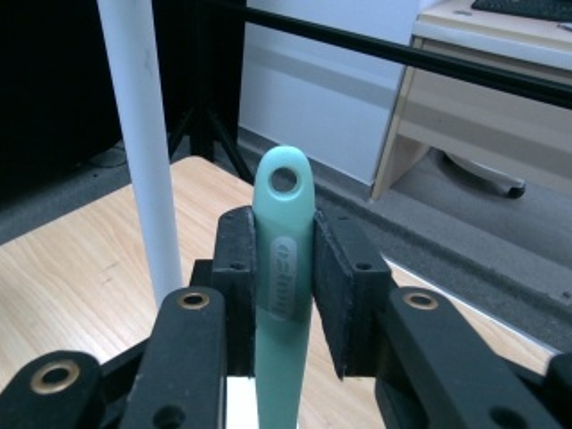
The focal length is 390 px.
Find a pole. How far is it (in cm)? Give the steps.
Pixel: (140, 134)
Opposite edges: (125, 156), (167, 148)
Apparent size = √((167 − 125)² + (156 − 148)²) = 43 px
Physical size ≈ 1.9 cm
Distance = focal length × physical size / apparent size = 390 × 1.9 / 43 = 17.2 cm
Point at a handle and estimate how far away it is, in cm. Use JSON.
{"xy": [285, 269], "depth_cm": 10.9}
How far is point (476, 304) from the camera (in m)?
1.27
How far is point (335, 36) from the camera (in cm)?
113.3
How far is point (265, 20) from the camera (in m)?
1.29
